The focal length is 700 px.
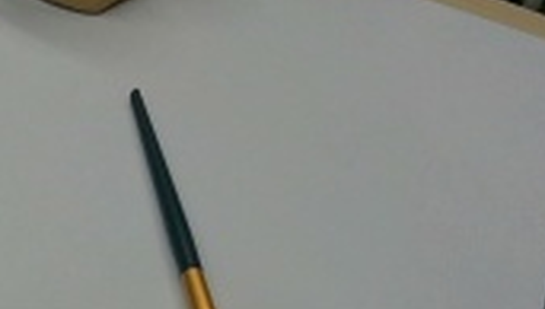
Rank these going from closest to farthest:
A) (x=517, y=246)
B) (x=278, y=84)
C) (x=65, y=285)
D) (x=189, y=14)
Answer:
(x=65, y=285) < (x=517, y=246) < (x=278, y=84) < (x=189, y=14)

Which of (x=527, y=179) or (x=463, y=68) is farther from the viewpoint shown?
(x=463, y=68)

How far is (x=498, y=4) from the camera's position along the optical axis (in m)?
0.51

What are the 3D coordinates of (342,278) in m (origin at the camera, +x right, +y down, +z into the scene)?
(0.023, 0.042, 0.238)

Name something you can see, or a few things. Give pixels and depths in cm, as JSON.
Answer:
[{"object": "brush", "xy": [180, 237], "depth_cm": 23.0}]

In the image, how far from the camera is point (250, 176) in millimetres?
272

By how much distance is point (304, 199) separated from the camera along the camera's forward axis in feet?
0.88

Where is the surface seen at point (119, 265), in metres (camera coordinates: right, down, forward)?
(-0.050, 0.037, 0.221)

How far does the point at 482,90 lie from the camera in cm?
36.0

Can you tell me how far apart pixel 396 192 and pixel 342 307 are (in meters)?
0.07

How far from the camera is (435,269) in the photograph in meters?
0.25

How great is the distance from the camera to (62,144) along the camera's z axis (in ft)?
0.87

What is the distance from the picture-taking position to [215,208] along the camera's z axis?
0.831 feet

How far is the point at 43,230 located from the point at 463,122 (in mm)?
196

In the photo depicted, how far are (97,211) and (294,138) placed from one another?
96mm

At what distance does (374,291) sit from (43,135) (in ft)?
0.46

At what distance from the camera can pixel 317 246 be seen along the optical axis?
0.25 m

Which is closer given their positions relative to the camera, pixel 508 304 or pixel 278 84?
pixel 508 304
